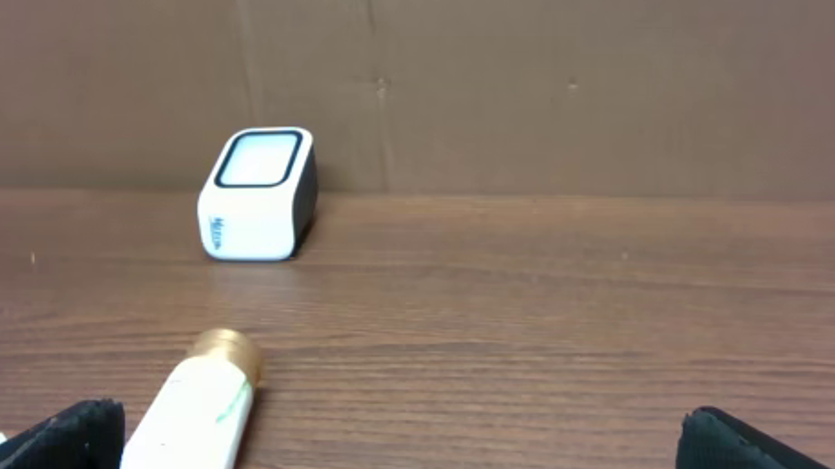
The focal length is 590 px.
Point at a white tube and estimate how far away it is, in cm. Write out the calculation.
Pixel: (185, 439)
Edge pixels: (136, 429), (235, 459)
Size in the image = sqrt((235 - 136)**2 + (459 - 429)**2) = 103 px
Physical size ~ 5.6 cm
Distance = focal length * physical size / size in the image = 590 * 5.6 / 103 = 32.1 cm
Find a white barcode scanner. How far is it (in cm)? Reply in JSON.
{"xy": [258, 194], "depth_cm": 52.3}
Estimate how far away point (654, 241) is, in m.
0.522
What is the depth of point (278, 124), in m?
0.668
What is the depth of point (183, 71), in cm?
66.5
